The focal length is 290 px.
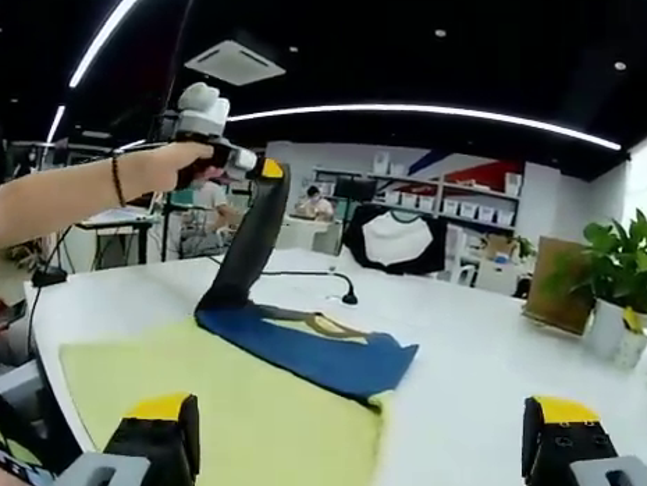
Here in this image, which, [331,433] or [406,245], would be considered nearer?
[331,433]

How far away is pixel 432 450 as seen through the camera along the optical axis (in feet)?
0.694

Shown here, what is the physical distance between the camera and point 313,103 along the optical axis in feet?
14.335

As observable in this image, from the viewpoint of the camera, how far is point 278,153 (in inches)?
270.55

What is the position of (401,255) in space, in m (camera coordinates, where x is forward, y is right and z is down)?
(1.224, 0.332, 0.052)

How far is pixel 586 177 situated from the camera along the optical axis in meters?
3.539

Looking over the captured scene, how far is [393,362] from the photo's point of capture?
368mm

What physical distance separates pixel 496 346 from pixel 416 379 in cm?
25.2

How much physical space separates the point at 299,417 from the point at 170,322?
0.280 metres

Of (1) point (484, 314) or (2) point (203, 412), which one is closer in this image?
(2) point (203, 412)

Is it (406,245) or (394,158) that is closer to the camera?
(406,245)

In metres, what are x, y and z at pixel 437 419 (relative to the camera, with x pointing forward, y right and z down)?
(0.260, 0.120, 0.193)

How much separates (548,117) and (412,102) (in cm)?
196.8

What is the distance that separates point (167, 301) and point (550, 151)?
224.86 inches

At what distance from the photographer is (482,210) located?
452.1 cm

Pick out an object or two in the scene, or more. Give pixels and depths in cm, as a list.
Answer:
- garment (323, 350): 39.9 cm
- yellow-green template (219, 443): 19.8 cm

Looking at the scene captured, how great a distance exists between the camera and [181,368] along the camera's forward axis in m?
0.302

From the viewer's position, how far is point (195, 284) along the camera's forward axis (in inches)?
24.79
